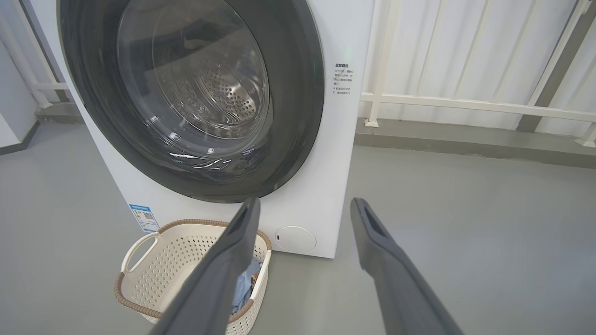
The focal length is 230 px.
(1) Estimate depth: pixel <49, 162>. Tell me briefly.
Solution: Somewhere near 107.9 cm.
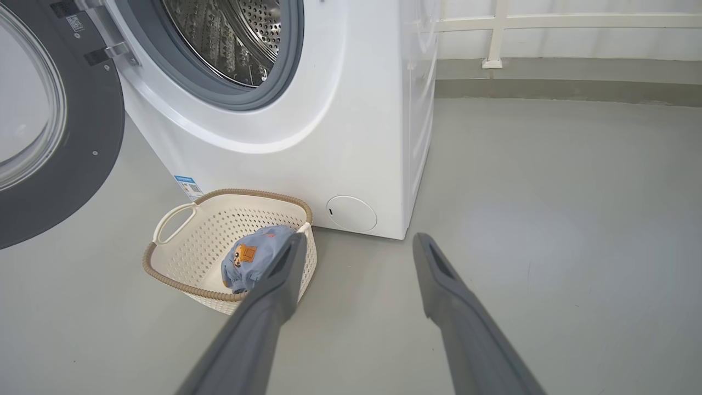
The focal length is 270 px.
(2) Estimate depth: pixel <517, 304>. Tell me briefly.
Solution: Somewhere near 44.2 cm.
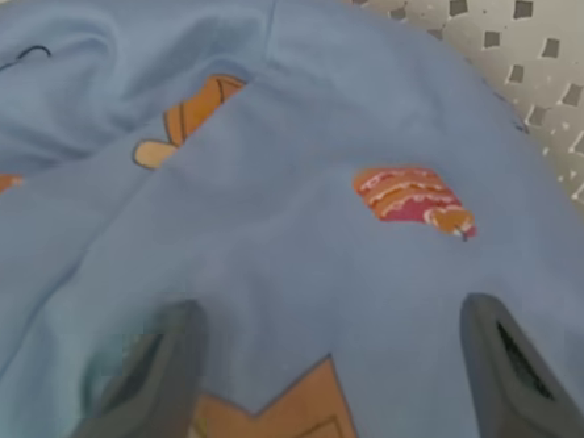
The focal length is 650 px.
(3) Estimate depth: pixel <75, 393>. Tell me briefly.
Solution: Somewhere near 10.6 cm.
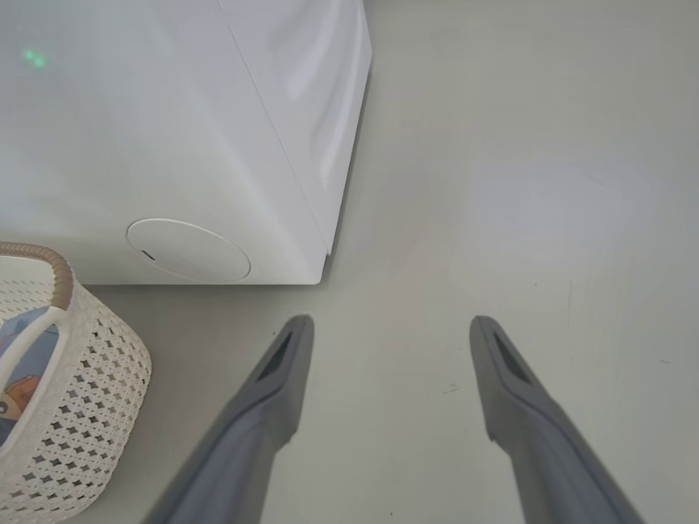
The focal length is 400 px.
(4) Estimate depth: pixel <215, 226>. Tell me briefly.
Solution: Somewhere near 32.7 cm.
